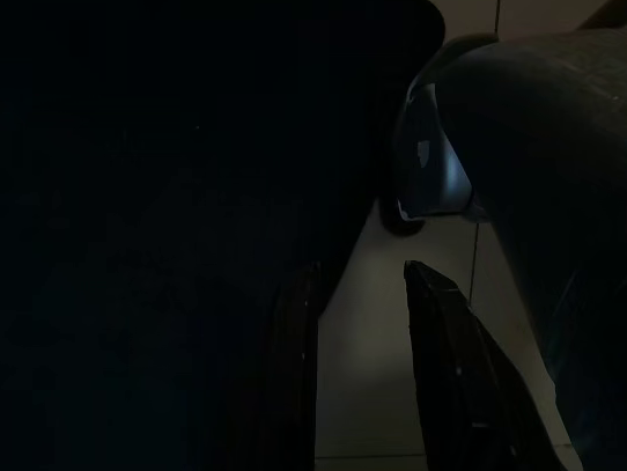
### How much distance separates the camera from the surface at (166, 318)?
approx. 58.9 cm

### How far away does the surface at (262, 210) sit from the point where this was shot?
approx. 57.8 cm

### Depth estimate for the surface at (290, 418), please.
approx. 6.9 cm

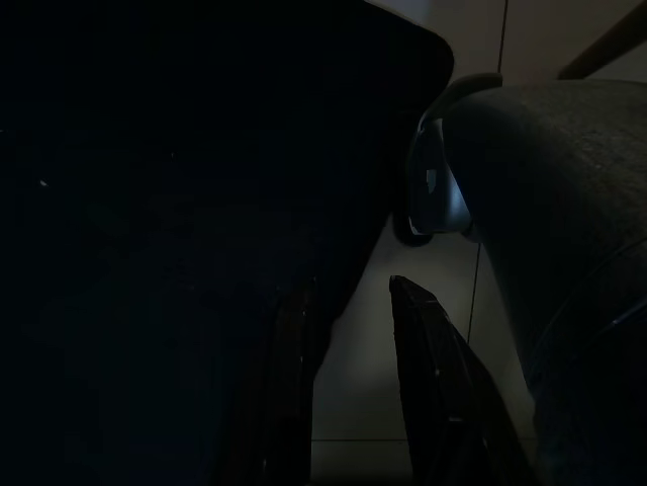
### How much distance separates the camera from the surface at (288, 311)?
approx. 9.0 cm

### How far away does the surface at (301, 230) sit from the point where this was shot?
approx. 55.4 cm

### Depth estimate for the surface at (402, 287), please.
approx. 9.7 cm

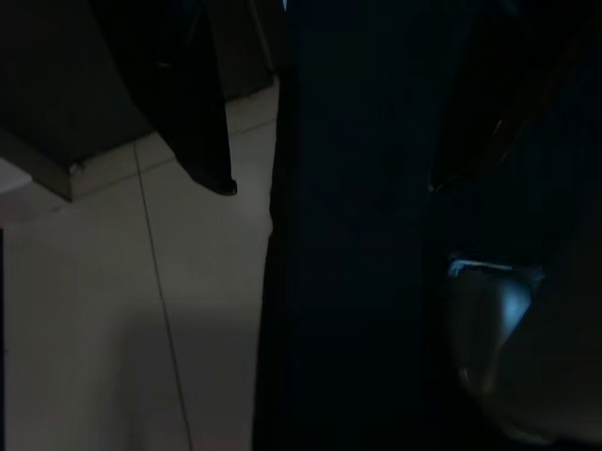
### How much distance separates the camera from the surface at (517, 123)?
approx. 7.8 cm

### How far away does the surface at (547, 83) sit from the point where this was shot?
approx. 6.8 cm

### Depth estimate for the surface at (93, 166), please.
approx. 94.0 cm

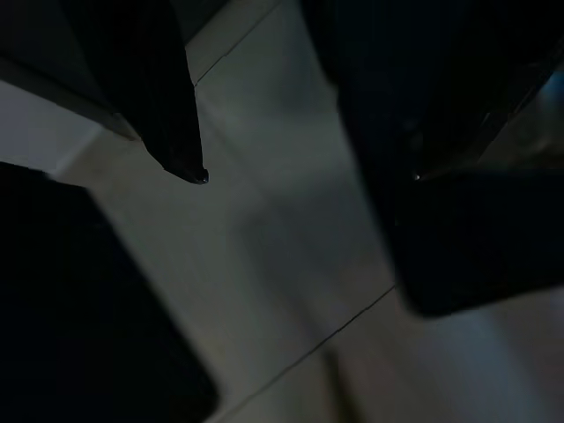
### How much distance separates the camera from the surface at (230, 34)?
approx. 85.3 cm

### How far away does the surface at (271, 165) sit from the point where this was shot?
approx. 83.5 cm

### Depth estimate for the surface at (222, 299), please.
approx. 83.7 cm

